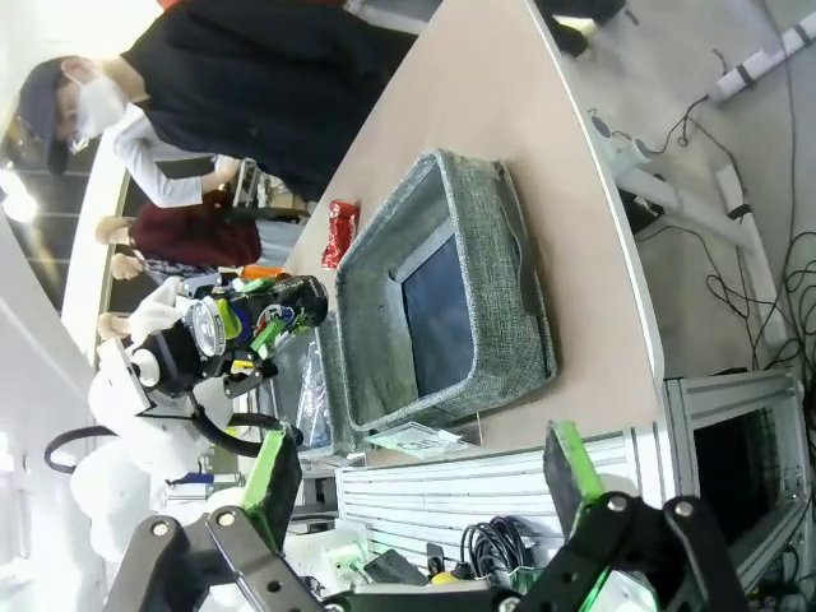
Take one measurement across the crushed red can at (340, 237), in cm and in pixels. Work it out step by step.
Physical size ~ 11.8 cm
Opposite edges: (335, 268), (346, 202)
Size in pixels = sqrt((346 - 335)**2 + (268 - 202)**2) = 67 px
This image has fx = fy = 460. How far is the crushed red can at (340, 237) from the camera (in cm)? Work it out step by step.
Distance from the camera = focal length * physical size / size in pixels = 460 * 11.8 / 67 = 81.0 cm
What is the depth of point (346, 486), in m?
1.162
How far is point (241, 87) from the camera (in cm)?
77.2
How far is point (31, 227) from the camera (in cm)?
345.1
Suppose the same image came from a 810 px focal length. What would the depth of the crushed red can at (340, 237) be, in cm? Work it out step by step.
Distance from the camera = focal length * physical size / size in pixels = 810 * 11.8 / 67 = 142.7 cm
